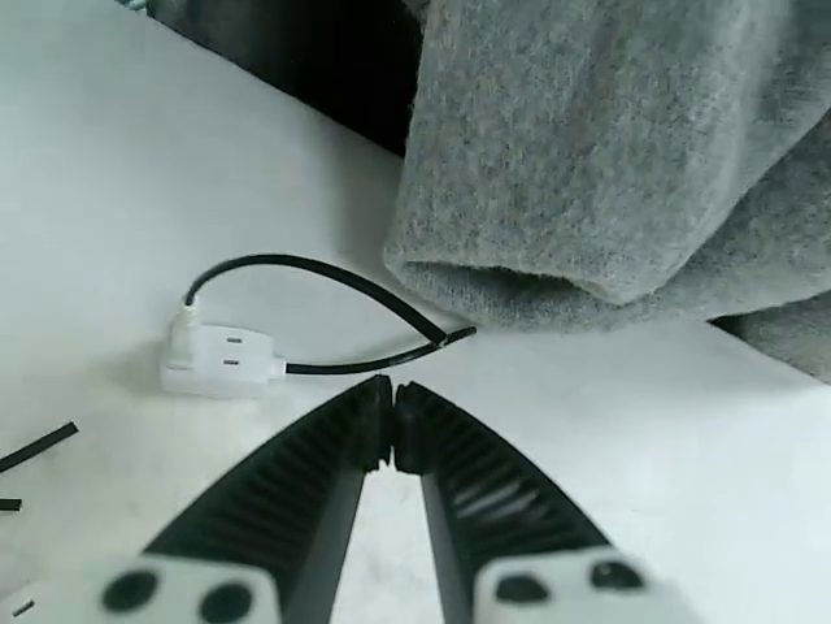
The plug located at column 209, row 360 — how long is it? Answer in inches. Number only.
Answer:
2.0
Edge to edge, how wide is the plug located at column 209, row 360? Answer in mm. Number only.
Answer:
33
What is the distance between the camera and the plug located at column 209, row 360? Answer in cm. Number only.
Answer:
26.3
